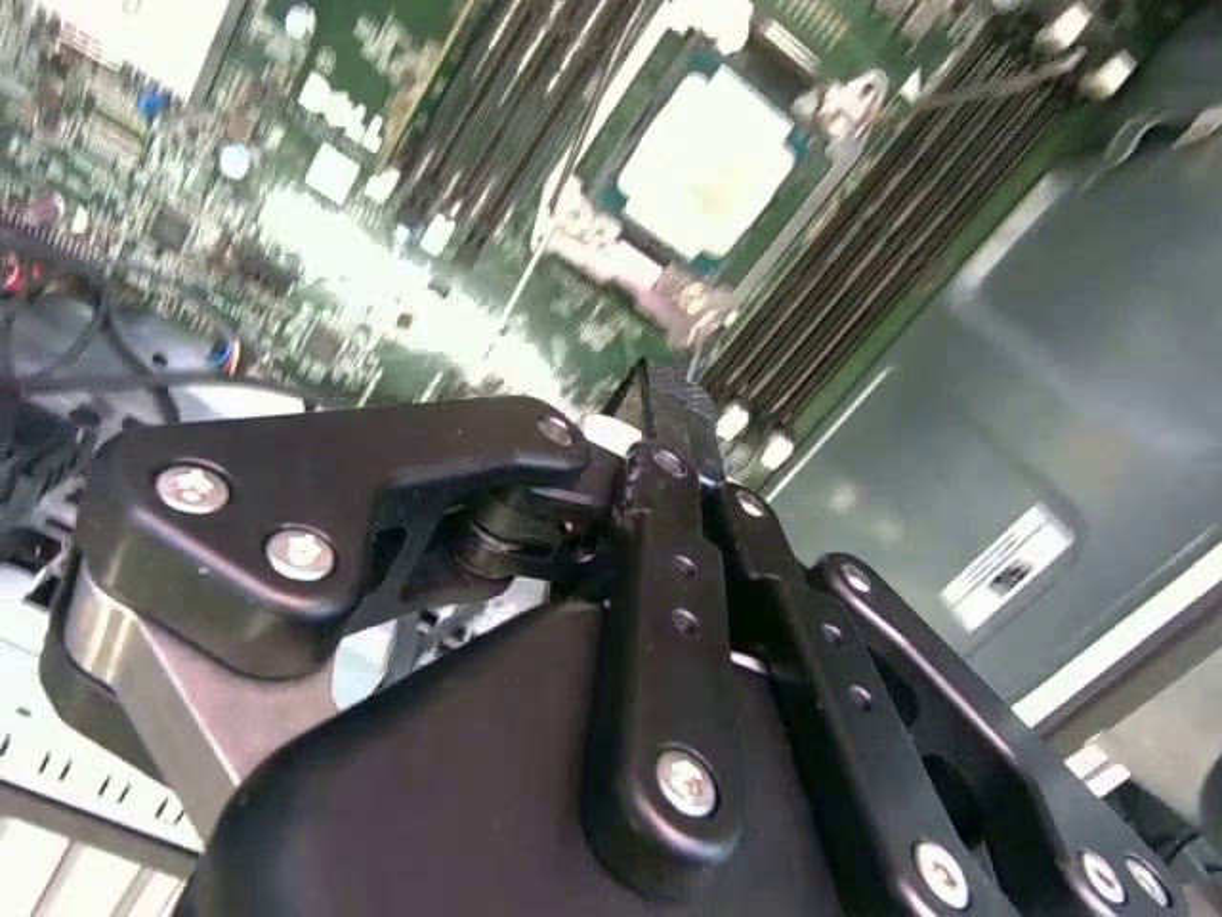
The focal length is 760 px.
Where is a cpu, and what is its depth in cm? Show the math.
Location: (705, 161)
Opposite edges: (655, 236), (758, 91)
Span in pixels = sqrt((758 - 655)**2 + (236 - 91)**2) = 178 px
Actual span ~ 5.2 cm
Distance from the camera = focal length * actual span / span in pixels = 760 * 5.2 / 178 = 22.2 cm
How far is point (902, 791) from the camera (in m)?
0.074
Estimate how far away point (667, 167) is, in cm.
23.3
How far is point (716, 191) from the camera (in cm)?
23.7
